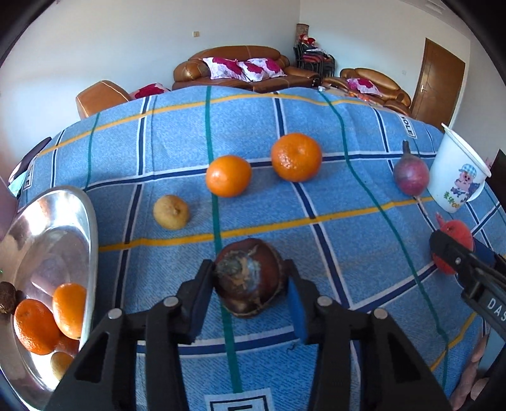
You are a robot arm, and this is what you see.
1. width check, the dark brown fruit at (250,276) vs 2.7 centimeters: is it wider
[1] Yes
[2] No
1
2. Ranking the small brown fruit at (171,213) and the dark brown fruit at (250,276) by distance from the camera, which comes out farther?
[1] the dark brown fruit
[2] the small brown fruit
2
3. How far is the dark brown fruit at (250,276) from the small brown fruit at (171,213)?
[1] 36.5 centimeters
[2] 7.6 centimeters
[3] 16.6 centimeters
2
